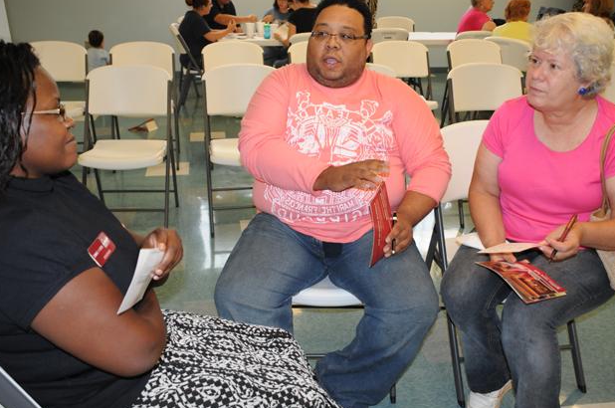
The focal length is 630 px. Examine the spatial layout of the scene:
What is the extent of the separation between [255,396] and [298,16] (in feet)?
19.4

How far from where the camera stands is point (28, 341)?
1.22 meters

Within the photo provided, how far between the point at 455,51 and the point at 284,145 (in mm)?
3678

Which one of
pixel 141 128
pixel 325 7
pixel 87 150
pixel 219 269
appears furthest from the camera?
pixel 141 128

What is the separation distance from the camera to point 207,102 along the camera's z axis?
400cm

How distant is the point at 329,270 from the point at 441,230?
1.58 ft

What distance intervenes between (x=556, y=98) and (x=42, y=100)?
1558mm

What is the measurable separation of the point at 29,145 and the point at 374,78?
145 cm

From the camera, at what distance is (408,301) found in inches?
80.8

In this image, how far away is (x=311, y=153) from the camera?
224 cm

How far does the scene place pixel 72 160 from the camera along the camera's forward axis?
137 cm

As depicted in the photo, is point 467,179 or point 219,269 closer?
point 467,179

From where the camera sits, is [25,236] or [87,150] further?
[87,150]

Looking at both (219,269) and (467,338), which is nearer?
(467,338)

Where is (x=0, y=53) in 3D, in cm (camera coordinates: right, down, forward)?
(-61, -30, 124)

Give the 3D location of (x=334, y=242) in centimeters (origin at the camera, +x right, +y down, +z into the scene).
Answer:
(10, 14, 224)

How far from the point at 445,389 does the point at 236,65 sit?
2.49 meters

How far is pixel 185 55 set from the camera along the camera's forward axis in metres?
7.63

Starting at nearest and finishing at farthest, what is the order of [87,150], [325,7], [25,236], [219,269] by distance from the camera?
[25,236]
[325,7]
[219,269]
[87,150]

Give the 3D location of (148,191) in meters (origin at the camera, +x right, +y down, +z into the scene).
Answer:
(-1.07, -0.08, 4.22)

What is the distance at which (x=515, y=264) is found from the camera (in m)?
2.03

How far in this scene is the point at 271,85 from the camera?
2338mm

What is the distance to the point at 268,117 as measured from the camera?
226cm
